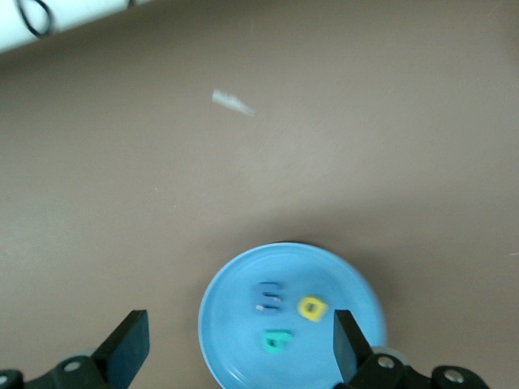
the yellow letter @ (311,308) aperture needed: 3.0 cm
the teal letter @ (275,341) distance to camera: 35.4 cm
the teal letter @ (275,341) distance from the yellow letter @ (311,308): 5.7 cm
